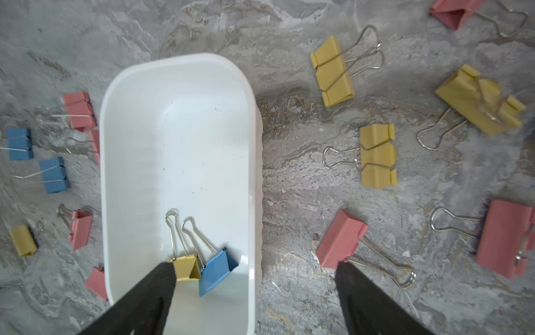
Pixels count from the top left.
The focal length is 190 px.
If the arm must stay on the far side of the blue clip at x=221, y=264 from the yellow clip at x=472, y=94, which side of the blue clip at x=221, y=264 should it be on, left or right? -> left
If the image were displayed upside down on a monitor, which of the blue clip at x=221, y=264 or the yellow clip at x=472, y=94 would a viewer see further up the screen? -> the blue clip
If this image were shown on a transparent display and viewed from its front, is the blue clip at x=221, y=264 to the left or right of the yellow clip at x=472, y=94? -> left
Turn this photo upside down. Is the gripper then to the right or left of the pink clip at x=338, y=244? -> right
